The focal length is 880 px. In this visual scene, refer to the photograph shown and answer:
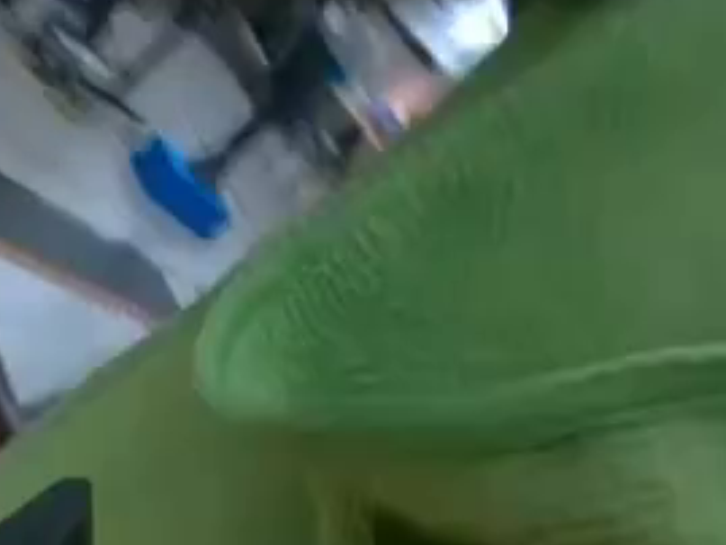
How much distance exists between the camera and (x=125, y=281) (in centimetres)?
339.3

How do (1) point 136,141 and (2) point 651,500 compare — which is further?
(1) point 136,141

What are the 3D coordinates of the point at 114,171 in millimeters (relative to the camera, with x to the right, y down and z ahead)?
(-1246, -514, 4304)

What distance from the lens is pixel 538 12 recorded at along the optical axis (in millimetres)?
114

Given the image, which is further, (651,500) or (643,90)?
(643,90)

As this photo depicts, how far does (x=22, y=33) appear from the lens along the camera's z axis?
4.365 m

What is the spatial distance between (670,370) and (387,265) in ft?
0.098

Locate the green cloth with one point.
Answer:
(578,276)

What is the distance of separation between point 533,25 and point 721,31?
2.0 centimetres

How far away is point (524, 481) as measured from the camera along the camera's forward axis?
0.082 m

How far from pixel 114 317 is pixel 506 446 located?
3.143m

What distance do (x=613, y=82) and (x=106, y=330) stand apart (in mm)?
2994

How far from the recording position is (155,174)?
4.353 meters

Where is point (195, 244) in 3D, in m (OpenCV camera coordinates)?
(-0.894, -0.152, 4.612)

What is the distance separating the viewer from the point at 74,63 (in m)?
4.427

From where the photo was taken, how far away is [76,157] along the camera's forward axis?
154.85 inches

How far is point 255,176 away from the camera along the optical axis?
4463mm
